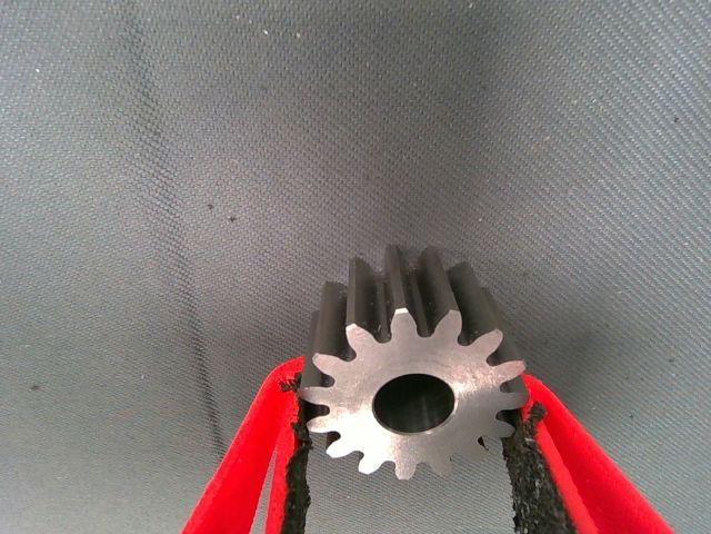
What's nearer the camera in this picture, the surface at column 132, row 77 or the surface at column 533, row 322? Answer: Of the surface at column 132, row 77 and the surface at column 533, row 322, the one in front from the camera's view is the surface at column 132, row 77.
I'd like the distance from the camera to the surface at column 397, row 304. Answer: From the lens, the surface at column 397, row 304 is about 7.1 centimeters away.
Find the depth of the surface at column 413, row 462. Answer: As far as I can tell, the surface at column 413, row 462 is 8.2 centimeters from the camera.
